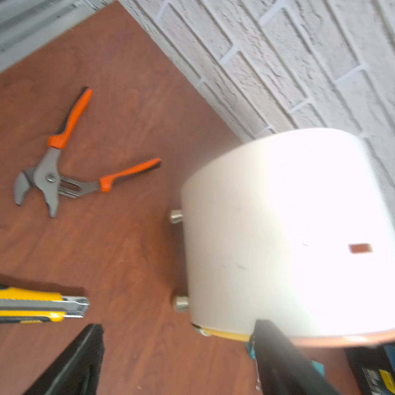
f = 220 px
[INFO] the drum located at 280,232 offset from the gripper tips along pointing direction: 9.8 centimeters
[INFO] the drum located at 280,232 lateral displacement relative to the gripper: right by 8.6 centimeters
